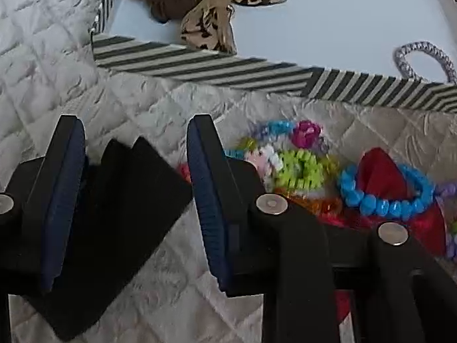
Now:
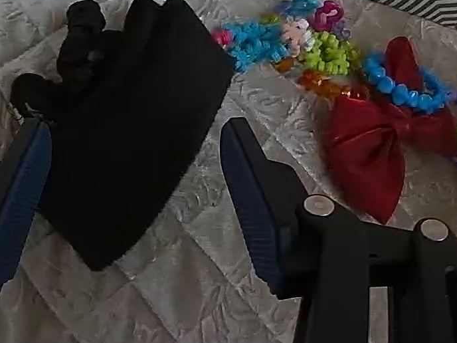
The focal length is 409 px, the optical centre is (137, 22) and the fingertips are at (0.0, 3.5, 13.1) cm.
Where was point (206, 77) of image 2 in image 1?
[159, 205]
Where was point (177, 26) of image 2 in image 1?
[135, 166]
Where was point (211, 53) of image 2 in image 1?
[170, 185]
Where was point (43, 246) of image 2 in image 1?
[31, 320]
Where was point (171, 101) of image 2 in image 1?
[135, 218]
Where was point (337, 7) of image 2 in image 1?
[313, 126]
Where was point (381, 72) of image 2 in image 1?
[351, 185]
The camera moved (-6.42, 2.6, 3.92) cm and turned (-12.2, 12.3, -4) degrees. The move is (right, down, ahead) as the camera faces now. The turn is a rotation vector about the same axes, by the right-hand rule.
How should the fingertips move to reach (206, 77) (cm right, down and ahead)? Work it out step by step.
In image 1: (159, 205)
Lens distortion: large, but it has little effect on this depth
Corrected for the turn = (159, 205) rotated by (12.2, -12.3, 4) degrees = (63, 108)
Shift in x = 63 - 206 = -143 px
Pixels from centre = 63 - 137 = -74 px
Depth = (focal length × move right - pixels from centre × move ahead) / shift = (409 × (-6.42) - (-74) × 3.92) / (-143) = (-2625.78 - (-290.08)) / (-143) = -2335.7 / (-143) = 16.3 cm
Right of the camera = (x - centre x) × depth / focal length = (206 - 137) × 16.3 / 409 = 2.7 cm
Down from the camera = (y - centre y) × depth / focal length = (77 - 22) × 16.3 / 409 = 2.2 cm
From the fingertips = (right, down, depth) - fingertips = (2.7, 2.2, 16.3) - (0.0, 3.5, 13.1) = (2.7, -1.3, 3.2) cm
Between the fingers? no
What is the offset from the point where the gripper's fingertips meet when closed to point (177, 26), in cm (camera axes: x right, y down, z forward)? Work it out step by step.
In image 1: (135, 166)
Lens distortion: small
Corrected for the turn = (135, 166) rotated by (12.2, -12.3, 4) degrees = (41, 72)
Shift in x = 41 - 177 = -136 px
Pixels from centre = 41 - 137 = -96 px
Depth = (focal length × move right - pixels from centre × move ahead) / shift = (409 × (-6.42) - (-96) × 3.92) / (-136) = (-2625.78 - (-376.32)) / (-136) = -2249.46 / (-136) = 16.5 cm
Right of the camera = (x - centre x) × depth / focal length = (177 - 137) × 16.5 / 409 = 1.6 cm
Down from the camera = (y - centre y) × depth / focal length = (26 - 22) × 16.5 / 409 = 0.2 cm
From the fingertips = (right, down, depth) - fingertips = (1.6, 0.2, 16.5) - (0.0, 3.5, 13.1) = (1.6, -3.3, 3.4) cm
Between the fingers? no
